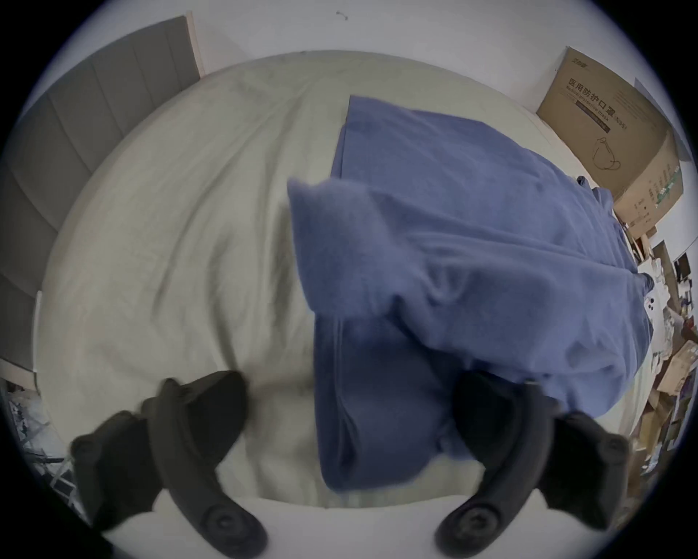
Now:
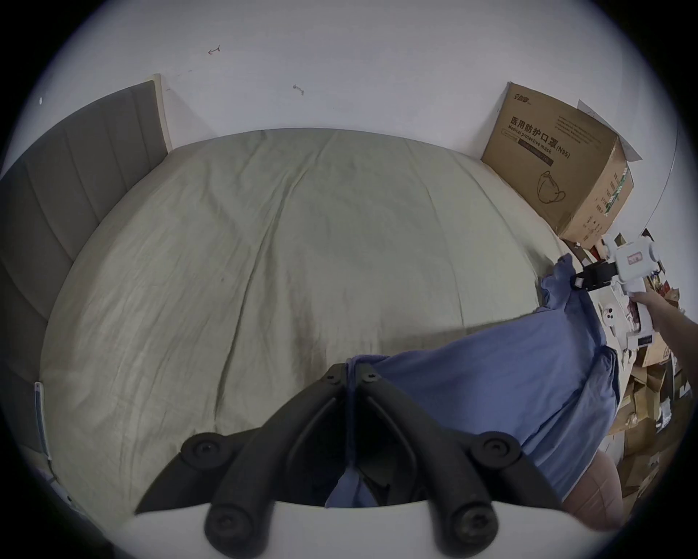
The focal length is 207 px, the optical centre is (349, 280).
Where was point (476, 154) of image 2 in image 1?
[531, 107]
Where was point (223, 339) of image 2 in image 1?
[216, 170]
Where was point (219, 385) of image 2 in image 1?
[190, 217]
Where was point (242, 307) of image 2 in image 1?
[250, 142]
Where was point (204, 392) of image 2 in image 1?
[170, 228]
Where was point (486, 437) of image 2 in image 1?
on the gripper
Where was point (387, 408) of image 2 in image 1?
on the gripper
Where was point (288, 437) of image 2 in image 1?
on the gripper
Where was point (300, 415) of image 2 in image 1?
on the gripper
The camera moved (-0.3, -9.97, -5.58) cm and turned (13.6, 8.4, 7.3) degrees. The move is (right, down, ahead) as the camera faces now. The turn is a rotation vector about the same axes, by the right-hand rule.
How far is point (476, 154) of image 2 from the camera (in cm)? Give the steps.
In image 1: (531, 107)
Lens distortion: too large to triangulate
Depth ≈ 81.8 cm
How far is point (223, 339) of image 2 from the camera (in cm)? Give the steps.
In image 1: (216, 170)
Lens distortion: too large to triangulate
Depth ≈ 17.8 cm
